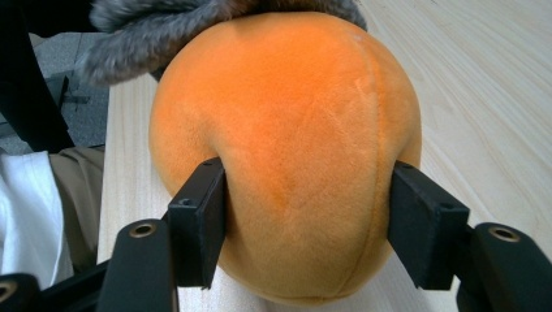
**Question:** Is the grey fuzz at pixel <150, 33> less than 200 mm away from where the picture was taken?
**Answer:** Yes.

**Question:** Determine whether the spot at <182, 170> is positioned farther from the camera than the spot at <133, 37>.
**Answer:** No.

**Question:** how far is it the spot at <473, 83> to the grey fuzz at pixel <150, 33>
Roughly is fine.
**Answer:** ~249 mm.

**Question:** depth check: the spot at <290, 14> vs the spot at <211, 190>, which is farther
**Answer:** The spot at <290, 14>.

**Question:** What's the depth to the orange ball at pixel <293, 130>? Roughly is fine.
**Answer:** ~79 mm.

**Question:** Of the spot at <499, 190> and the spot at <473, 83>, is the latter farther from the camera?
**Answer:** Yes.

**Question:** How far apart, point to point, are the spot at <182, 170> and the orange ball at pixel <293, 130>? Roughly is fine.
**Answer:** ~40 mm.

